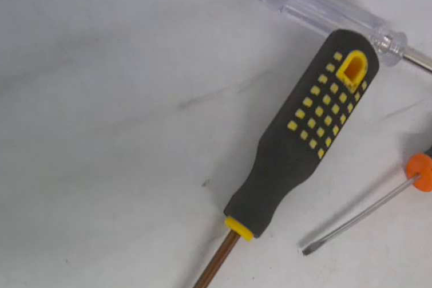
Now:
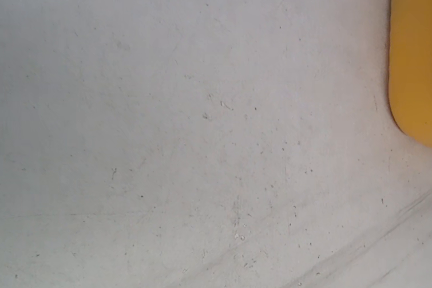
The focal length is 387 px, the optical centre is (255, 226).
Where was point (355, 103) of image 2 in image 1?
out of view
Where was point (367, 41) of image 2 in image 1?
out of view
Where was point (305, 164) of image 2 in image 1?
out of view
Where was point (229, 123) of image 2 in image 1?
out of view
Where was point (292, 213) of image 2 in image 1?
out of view
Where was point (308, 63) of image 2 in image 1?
out of view
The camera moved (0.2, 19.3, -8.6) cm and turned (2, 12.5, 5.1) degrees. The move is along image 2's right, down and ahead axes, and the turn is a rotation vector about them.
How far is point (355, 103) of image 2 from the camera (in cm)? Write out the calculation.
In image 1: out of view, so can't triangulate
Depth by eye ≈ 34.2 cm
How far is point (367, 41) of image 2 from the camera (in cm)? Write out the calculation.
In image 1: out of view, so can't triangulate
Depth by eye ≈ 35.4 cm
